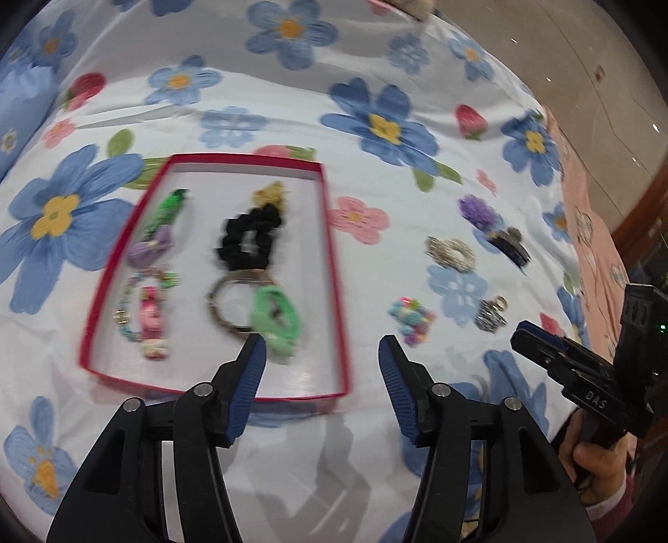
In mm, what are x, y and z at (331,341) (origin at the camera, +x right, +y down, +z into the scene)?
(8, 56, 214)

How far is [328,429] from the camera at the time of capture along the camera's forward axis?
0.148m

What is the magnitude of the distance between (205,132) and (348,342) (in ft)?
1.252

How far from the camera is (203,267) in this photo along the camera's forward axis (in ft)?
0.749

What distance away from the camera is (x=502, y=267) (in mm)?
348

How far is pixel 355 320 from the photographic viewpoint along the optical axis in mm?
234

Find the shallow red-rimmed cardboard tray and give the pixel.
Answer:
[334,267]

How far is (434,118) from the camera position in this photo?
1.692 feet

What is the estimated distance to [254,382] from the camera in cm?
9.3

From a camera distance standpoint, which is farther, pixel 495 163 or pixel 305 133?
pixel 495 163

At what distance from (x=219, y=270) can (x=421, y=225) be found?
0.895 feet

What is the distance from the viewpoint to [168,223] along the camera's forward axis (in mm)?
232

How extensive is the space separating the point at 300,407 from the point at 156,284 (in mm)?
167

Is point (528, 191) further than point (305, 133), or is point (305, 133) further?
point (528, 191)

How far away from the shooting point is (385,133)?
47.8 cm

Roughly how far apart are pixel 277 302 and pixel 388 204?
0.232m

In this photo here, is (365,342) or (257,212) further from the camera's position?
(257,212)

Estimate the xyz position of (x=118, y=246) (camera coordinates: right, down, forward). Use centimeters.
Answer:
(-19.6, -2.8, 19.1)
